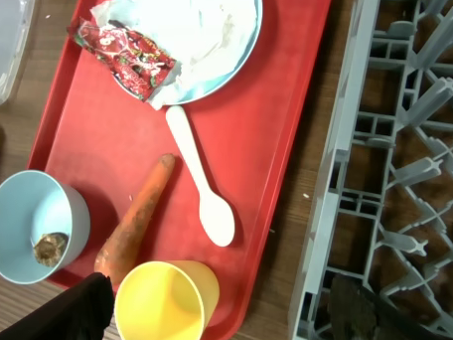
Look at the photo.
**Check whether the orange carrot @ 116,256 sits less than 40 cm away from the jaw tips. (Y/N)**
Y.

**How far ahead of your fingertips is the red tray @ 103,136, counting only the way the gripper faces?**
The forward distance from the fingertips along the gripper's pointing direction to the red tray @ 103,136 is 28.9 cm.

**So is the red tray @ 103,136 left of the fingers, or right of them?**
Relative to the gripper, the red tray @ 103,136 is on the left.

